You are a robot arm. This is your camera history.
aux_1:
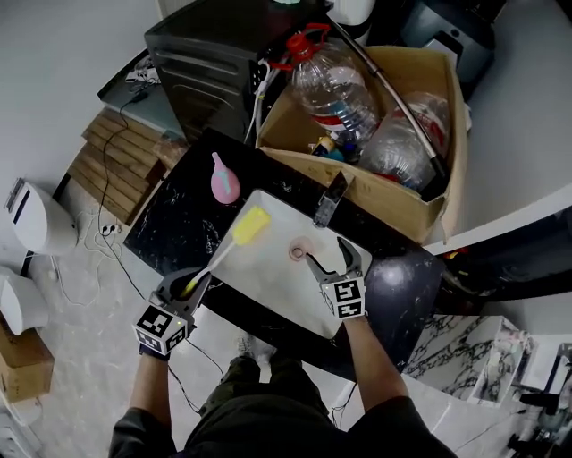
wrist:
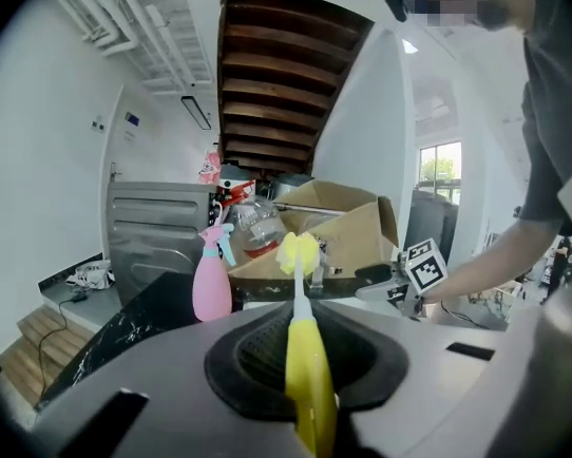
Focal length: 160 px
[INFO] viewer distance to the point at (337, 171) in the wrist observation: 162.8 cm
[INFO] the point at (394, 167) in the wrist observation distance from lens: 82.9 cm
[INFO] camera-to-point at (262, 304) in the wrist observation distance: 41.2 cm
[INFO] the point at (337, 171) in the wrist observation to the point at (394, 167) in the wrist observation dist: 84.5 cm
